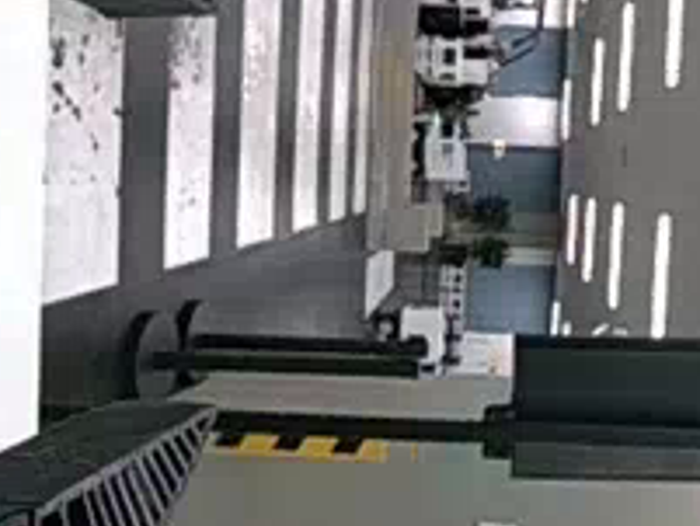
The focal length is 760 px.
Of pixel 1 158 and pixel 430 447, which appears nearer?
pixel 1 158

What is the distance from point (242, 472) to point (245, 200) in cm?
134.9

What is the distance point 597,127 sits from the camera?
9.588 metres

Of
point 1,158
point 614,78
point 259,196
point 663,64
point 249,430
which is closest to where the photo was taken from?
point 1,158

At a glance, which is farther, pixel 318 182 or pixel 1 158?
pixel 318 182

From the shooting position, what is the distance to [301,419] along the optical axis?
1.727m

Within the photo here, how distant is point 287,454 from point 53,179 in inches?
43.57

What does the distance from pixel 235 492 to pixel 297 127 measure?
222.8 centimetres

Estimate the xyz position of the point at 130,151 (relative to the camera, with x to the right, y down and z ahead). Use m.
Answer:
(-0.651, -0.343, 2.408)

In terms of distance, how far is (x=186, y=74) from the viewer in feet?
9.018

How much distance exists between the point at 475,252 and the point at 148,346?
965.1 centimetres

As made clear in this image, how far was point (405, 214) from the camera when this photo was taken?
730.8 centimetres

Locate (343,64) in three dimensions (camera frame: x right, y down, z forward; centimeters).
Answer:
(-3.9, -139.1, 527.2)

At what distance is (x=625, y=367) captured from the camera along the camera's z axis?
5.485 ft

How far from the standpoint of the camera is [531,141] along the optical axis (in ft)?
37.698

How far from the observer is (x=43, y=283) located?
203.5cm

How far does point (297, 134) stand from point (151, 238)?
1790 mm

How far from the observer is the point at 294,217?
4334 millimetres

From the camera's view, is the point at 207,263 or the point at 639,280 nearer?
the point at 207,263

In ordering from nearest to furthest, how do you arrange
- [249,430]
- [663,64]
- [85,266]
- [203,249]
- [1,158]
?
[1,158]
[249,430]
[85,266]
[203,249]
[663,64]

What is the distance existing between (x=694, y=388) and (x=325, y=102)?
11.862 feet

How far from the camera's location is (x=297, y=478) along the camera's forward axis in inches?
99.76

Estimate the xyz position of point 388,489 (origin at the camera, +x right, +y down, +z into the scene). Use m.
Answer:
(0.132, 0.725, 2.488)
